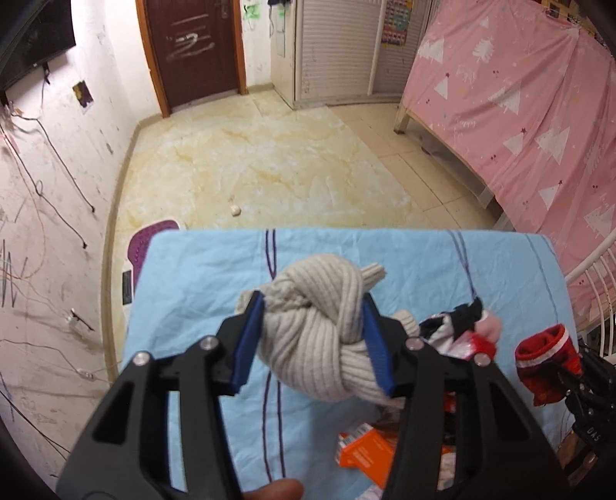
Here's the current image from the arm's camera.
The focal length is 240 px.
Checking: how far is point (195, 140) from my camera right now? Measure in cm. roughly 155.1 centimeters
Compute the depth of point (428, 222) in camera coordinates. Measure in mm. roughly 1222 millimeters
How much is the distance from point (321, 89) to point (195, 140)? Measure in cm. roughly 112.2 centimeters
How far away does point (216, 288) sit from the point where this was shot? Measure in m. roughly 0.193 meters
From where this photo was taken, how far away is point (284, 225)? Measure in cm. roughly 116.1 centimeters
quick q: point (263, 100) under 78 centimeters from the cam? no
